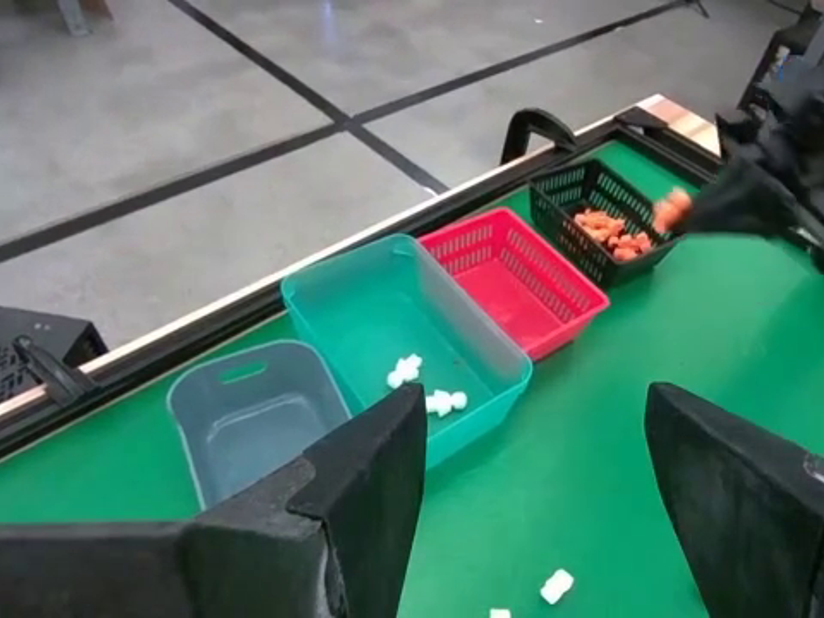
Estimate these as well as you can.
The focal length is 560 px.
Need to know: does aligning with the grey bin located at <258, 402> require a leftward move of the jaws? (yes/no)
yes
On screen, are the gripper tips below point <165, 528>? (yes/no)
No.
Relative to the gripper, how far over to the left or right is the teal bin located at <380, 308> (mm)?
The left-right offset of the teal bin located at <380, 308> with respect to the end effector is 110 mm to the left.
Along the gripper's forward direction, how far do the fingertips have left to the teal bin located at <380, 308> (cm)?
Looking down the gripper's axis, the fingertips are behind the teal bin located at <380, 308> by 39.2 cm.
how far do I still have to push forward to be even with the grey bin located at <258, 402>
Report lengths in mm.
Along the gripper's pointing direction, the grey bin located at <258, 402> lies ahead of the fingertips by 283 mm.
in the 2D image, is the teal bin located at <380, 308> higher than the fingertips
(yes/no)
Yes.
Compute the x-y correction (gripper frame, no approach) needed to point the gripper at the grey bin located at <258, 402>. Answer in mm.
The in-plane displacement from the gripper axis to the grey bin located at <258, 402> amounts to 187 mm to the left and 155 mm down.
